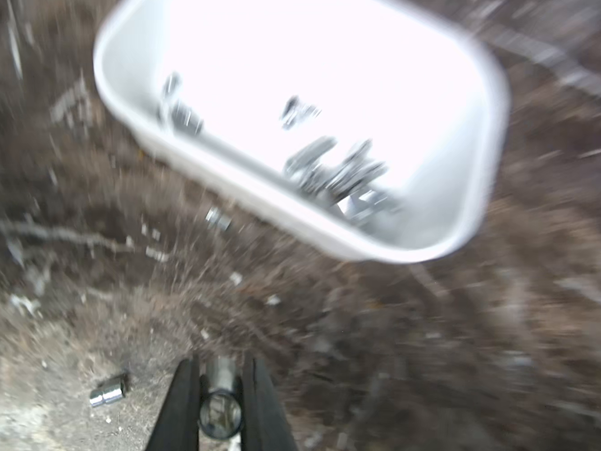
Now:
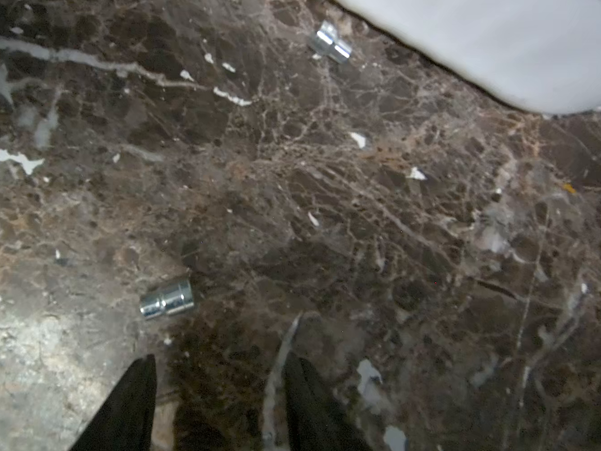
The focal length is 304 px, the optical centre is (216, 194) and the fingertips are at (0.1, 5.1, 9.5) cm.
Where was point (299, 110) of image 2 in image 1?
[199, 261]
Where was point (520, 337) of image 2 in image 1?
[338, 412]
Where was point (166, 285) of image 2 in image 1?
[108, 382]
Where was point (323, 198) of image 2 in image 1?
[211, 319]
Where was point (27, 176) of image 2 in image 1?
[29, 313]
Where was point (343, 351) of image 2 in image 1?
[219, 425]
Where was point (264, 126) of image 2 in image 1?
[176, 273]
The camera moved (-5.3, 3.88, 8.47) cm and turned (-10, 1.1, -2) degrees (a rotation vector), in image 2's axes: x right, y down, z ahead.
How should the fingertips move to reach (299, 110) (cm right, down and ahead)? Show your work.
Same point in image 1: (199, 261)
Lens distortion: small
With the camera's turn undone = (199, 261) rotated by (10, -1.1, 2) degrees = (192, 206)
Disparity in x = 192 - 299 = -107 px
Pixels from centre = 192 - 216 = -24 px
Depth = (focal length * move right - pixels from centre * move ahead) / disparity = (304 * (-5.3) - (-24) * 8.47) / (-107) = (-1611.2 - (-203.28)) / (-107) = -1407.92 / (-107) = 13.2 cm
Right of the camera: about 3.6 cm
Down from the camera: about -3.4 cm
From the fingertips = (right, down, depth) - fingertips = (3.6, -3.4, 13.2) - (0.1, 5.1, 9.5) = (3.5, -8.5, 3.7) cm
Between the fingers? no
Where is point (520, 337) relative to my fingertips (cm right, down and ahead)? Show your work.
Same point in image 1: (338, 412)
Lens distortion: small
With the camera's turn undone = (338, 412) rotated by (10, -1.1, 2) degrees = (314, 342)
Disparity in x = 314 - 520 = -206 px
Pixels from centre = 314 - 216 = 98 px
Depth = (focal length * move right - pixels from centre * move ahead) / disparity = (304 * (-5.3) - 98 * 8.47) / (-206) = (-1611.2 - 830.06) / (-206) = -2441.26 / (-206) = 11.9 cm
Right of the camera: about 11.9 cm
Down from the camera: about 5.2 cm
From the fingertips = (right, down, depth) - fingertips = (11.9, 5.2, 11.9) - (0.1, 5.1, 9.5) = (11.8, 0.1, 2.4) cm
Between the fingers? no
